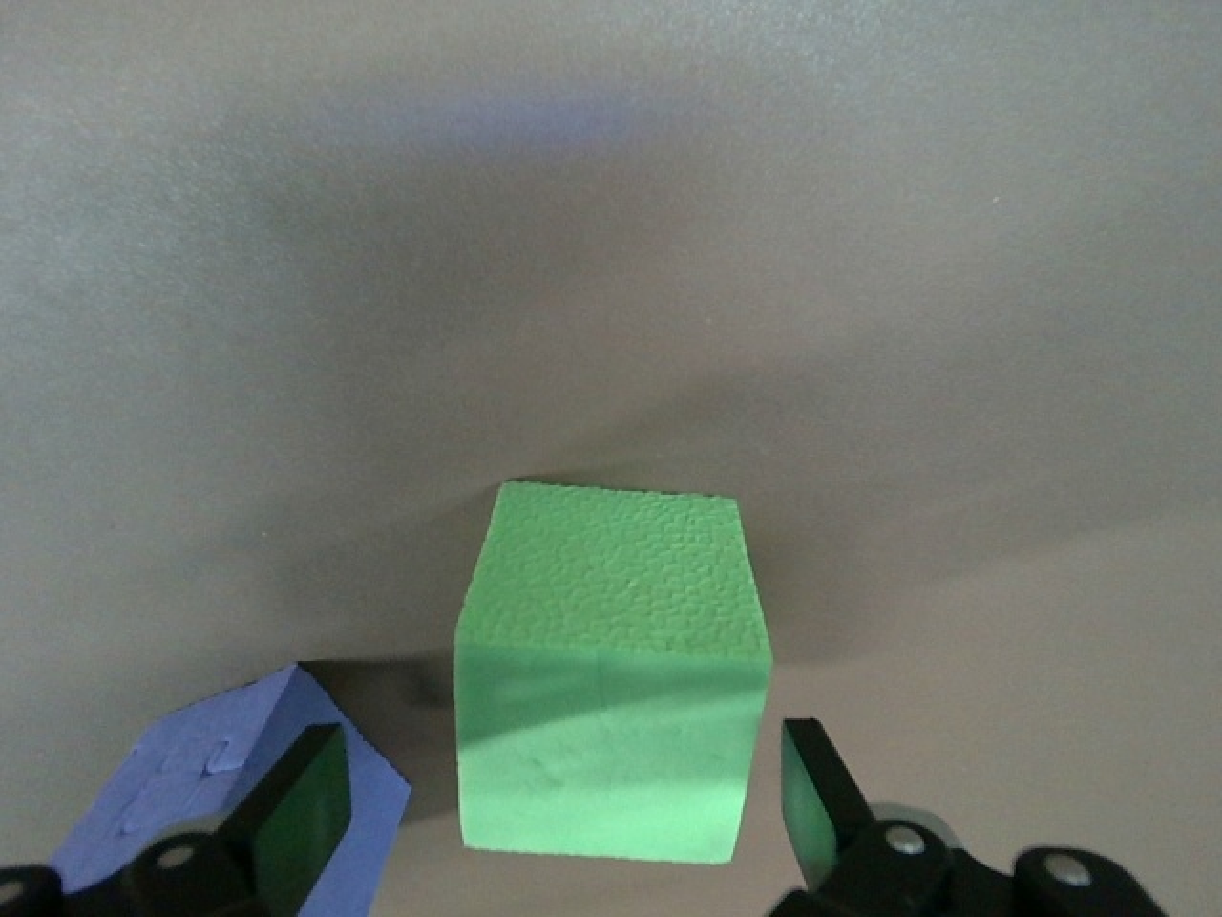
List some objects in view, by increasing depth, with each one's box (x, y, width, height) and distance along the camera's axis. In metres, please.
1. green foam block: [454, 481, 317, 383]; 0.137 m
2. blue foam block: [52, 665, 359, 252]; 0.196 m

